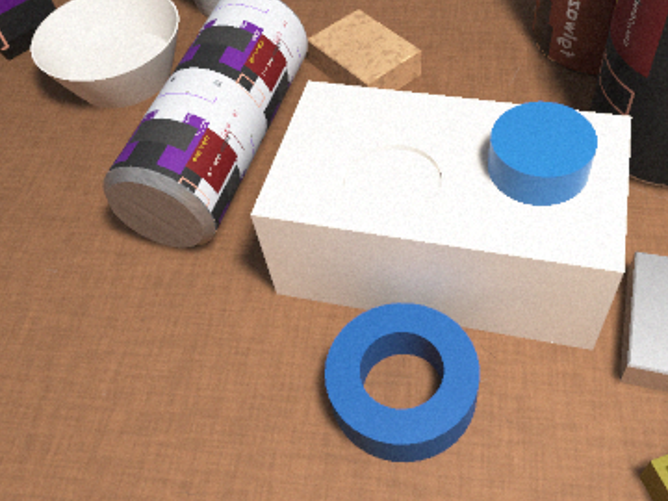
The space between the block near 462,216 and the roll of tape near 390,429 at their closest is 4 mm.
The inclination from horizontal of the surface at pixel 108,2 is 68°.
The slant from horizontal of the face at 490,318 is 90°.
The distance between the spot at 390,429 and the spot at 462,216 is 82 mm.
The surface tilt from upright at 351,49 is 90°.
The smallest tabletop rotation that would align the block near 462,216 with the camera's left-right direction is 15°.
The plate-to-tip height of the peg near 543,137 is 16 mm.
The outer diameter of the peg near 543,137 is 38 mm.
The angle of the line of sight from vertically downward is 36°.
